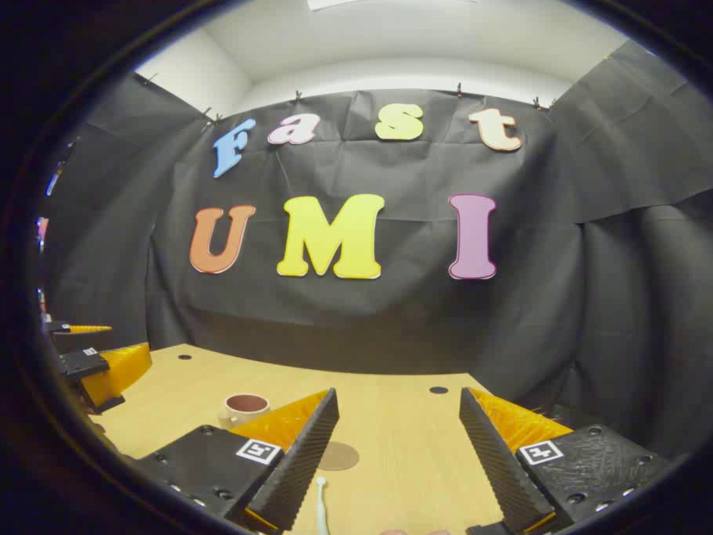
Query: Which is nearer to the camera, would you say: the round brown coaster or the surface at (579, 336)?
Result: the round brown coaster
